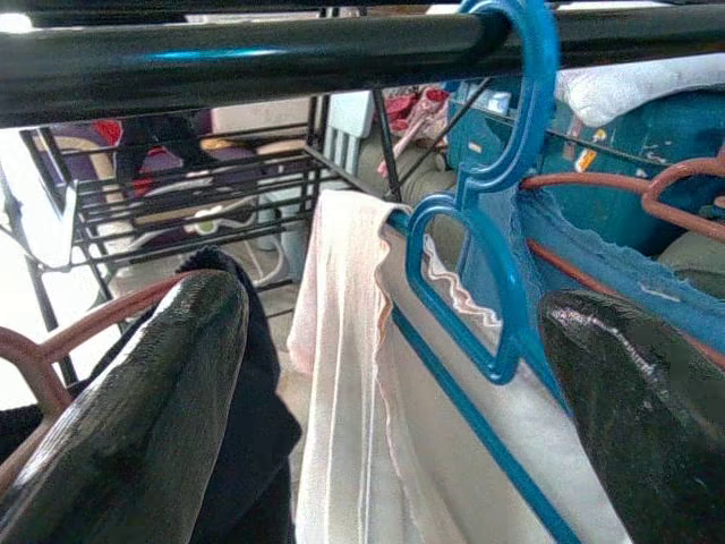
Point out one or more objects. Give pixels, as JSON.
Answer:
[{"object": "blue hanger", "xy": [487, 227]}]

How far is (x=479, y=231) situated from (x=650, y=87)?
0.673 m

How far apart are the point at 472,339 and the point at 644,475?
0.137 m

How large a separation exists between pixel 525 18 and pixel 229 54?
0.088 m

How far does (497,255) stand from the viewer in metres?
0.172

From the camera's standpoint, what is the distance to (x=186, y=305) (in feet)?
0.262

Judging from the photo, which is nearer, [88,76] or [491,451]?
[88,76]

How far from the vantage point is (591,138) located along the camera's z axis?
0.813m

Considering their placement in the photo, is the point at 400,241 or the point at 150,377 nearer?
the point at 150,377

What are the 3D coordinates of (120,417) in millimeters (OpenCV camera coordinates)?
(-31, 19, 58)

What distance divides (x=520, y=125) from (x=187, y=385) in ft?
0.426

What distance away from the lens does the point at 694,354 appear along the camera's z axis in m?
0.068

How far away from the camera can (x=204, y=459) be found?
3.04 inches

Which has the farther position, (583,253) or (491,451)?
(583,253)

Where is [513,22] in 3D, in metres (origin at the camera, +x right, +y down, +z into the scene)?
(0.046, -0.077, 0.142)

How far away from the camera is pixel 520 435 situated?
7.49 inches

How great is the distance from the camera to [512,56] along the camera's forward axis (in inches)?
5.92

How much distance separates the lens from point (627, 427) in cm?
7.0
